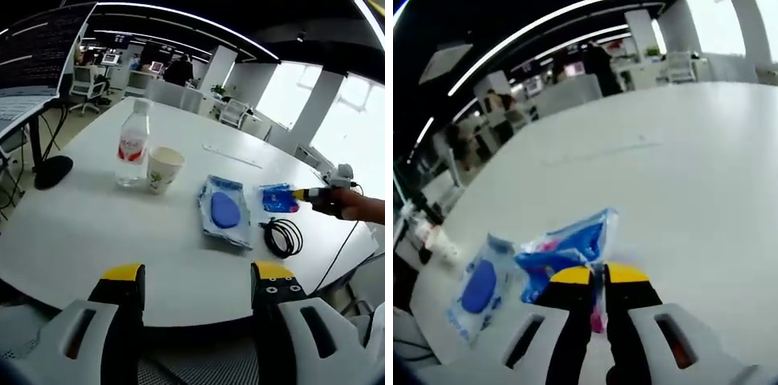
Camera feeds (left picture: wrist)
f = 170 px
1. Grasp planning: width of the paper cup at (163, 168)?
5.9 centimeters
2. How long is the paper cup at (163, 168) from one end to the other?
9.1 centimeters
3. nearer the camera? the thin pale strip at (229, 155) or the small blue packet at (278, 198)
the small blue packet
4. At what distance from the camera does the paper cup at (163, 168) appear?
30.6 centimeters
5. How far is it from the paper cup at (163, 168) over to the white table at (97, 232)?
16.2 centimeters
